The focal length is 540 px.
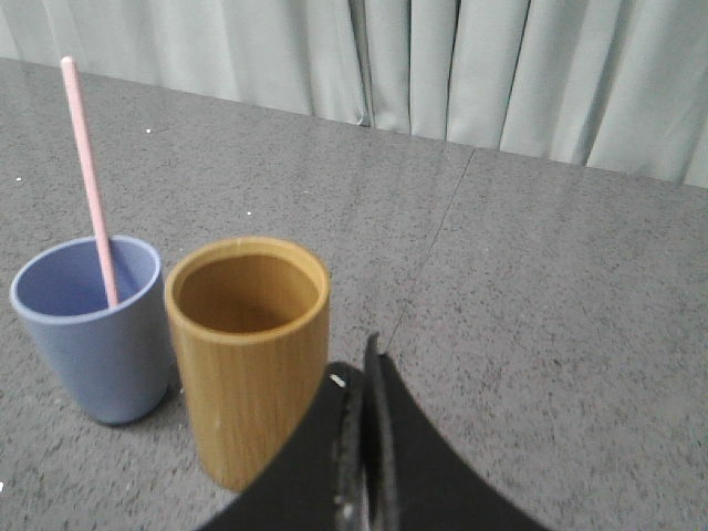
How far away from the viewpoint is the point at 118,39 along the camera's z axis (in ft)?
2.69

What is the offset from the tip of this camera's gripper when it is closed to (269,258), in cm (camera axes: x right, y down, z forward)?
(-4.8, -2.9, 18.9)

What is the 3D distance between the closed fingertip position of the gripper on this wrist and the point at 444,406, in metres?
0.28

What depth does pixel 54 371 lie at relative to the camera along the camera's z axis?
317 mm

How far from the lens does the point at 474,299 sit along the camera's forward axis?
471 millimetres

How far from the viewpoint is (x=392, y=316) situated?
44.9 cm

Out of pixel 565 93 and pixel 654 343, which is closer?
pixel 654 343

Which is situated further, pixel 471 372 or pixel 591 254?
pixel 591 254

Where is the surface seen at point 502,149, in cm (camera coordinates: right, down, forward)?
(19.9, -13.4, 71.3)

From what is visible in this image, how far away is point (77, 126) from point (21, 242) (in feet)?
0.82

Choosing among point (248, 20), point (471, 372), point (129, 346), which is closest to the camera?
point (129, 346)

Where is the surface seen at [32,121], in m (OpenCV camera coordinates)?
(-0.421, -0.174, 0.728)

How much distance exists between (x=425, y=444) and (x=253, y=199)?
1.741 feet

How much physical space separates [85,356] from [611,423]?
1.096 ft

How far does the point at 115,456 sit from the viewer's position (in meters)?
0.34

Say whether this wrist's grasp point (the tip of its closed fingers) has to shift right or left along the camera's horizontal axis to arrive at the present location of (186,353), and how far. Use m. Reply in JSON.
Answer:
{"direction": "left", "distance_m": 0.081}

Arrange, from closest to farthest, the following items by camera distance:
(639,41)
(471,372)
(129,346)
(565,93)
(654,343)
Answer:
(129,346), (471,372), (654,343), (639,41), (565,93)

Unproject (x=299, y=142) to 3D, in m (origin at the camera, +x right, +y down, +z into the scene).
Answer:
(-0.067, -0.144, 0.711)

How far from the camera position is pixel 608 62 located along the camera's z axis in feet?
2.07

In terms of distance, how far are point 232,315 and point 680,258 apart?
0.45 m

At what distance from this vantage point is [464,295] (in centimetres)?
47.4

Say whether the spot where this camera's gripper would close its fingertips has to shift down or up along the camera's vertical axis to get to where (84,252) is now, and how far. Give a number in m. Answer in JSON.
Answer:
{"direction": "up", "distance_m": 0.032}

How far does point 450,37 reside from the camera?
66.4cm

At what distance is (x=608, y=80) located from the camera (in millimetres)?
643

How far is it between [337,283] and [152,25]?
0.55 metres

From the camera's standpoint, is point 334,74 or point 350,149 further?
point 334,74

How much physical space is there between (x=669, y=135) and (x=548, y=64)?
16.4cm
